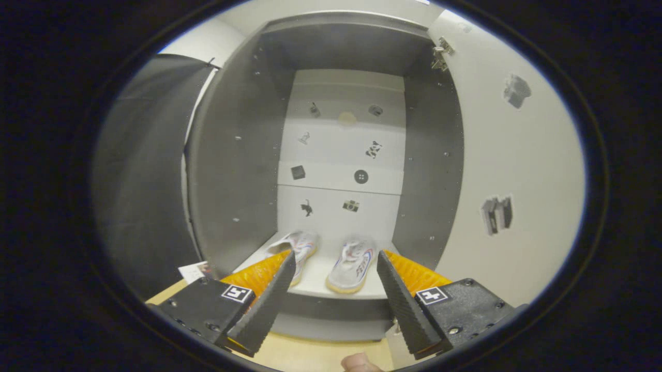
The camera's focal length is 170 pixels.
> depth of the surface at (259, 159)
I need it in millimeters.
~329 millimeters.
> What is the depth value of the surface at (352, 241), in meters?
~0.425 meters.
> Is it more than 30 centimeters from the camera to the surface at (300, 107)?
Yes.
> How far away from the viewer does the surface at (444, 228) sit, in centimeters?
~20.5 centimeters.
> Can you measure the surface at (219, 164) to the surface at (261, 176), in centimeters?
~14.7 centimeters.
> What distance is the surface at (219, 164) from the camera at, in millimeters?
~204 millimeters.
